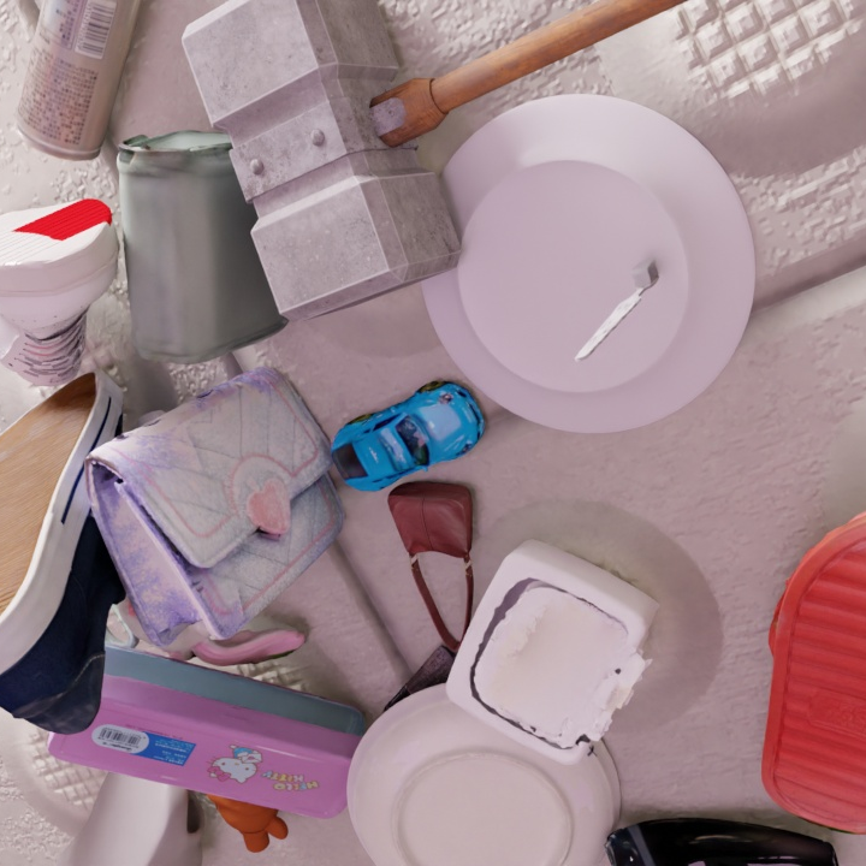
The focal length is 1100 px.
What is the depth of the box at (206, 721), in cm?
75.1
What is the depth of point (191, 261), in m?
0.61
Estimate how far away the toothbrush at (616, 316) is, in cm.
49.2
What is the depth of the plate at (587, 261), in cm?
60.1
